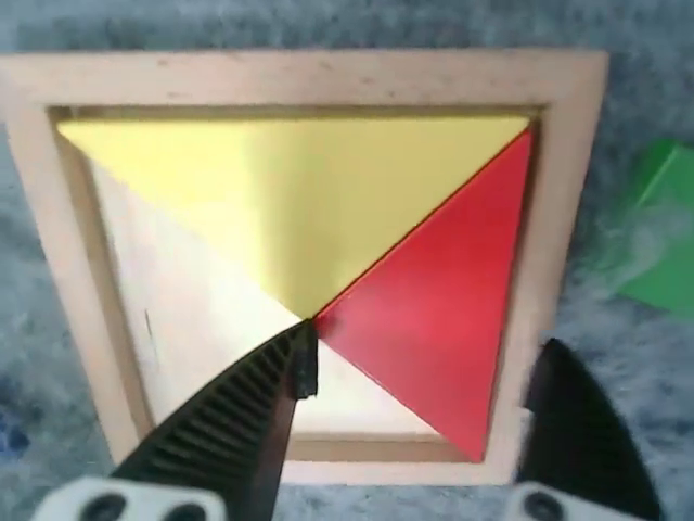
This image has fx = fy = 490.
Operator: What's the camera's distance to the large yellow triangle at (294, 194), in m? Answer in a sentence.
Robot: It's 0.114 m away.
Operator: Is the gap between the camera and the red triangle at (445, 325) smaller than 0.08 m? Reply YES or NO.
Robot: NO
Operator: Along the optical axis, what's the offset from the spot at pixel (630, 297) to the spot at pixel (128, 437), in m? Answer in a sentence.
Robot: The gap is 0.023 m.
